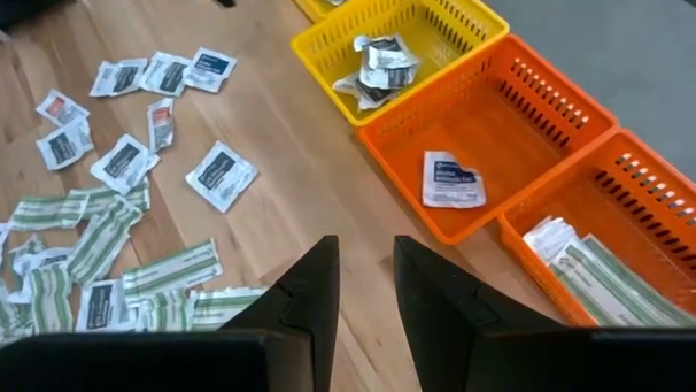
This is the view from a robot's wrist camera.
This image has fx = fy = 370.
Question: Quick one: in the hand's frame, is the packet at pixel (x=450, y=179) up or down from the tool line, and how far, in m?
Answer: down: 0.050 m

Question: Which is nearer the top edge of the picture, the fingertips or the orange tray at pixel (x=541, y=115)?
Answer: the orange tray at pixel (x=541, y=115)

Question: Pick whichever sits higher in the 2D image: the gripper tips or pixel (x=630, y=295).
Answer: the gripper tips

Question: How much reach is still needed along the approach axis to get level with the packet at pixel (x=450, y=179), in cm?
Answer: approx. 20.1 cm

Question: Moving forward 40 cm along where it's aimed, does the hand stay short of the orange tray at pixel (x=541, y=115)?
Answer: no

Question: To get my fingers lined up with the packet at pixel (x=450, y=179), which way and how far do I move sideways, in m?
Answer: right: 0.085 m

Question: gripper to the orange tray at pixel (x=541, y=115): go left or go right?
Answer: right

